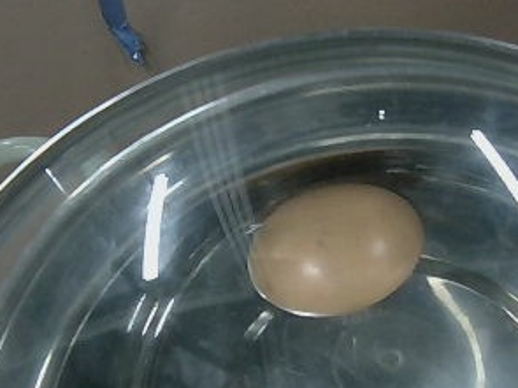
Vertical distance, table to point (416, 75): 0.120 m
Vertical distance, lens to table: 0.328 m
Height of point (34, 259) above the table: 0.133 m
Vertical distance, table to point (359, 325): 0.045 m
